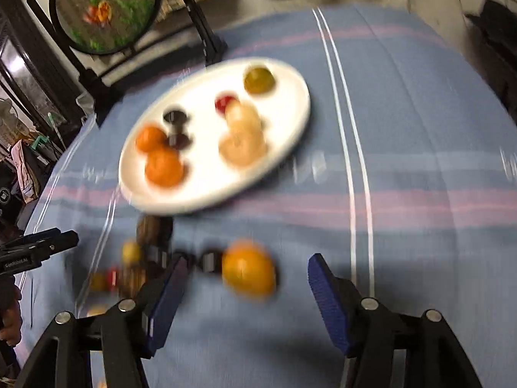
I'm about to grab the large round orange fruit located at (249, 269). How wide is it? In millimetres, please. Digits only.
38
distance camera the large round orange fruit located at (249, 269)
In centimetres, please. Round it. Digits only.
15
